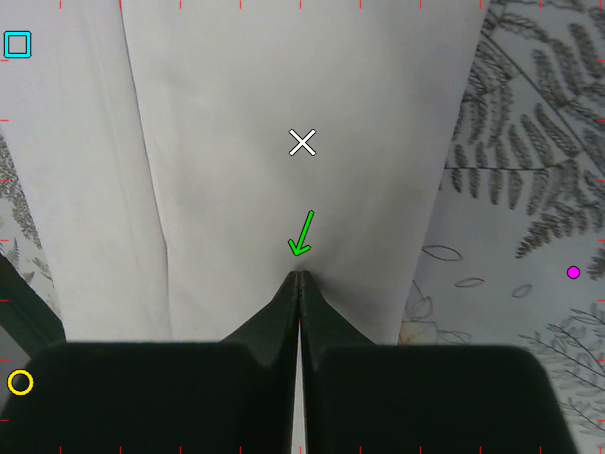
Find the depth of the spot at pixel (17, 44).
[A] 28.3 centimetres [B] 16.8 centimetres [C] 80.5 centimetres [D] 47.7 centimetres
[B] 16.8 centimetres
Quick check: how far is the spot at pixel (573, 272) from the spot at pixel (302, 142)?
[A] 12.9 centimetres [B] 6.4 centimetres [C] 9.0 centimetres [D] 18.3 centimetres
[C] 9.0 centimetres
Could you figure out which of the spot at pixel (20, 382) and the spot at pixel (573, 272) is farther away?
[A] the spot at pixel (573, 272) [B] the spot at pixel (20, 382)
[A] the spot at pixel (573, 272)
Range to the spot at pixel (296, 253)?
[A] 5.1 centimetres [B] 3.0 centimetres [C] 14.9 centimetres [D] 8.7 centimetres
[C] 14.9 centimetres
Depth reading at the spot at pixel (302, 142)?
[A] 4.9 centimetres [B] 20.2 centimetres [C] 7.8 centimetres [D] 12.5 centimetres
[D] 12.5 centimetres
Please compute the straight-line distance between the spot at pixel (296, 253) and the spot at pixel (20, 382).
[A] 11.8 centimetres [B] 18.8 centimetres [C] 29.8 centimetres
[A] 11.8 centimetres
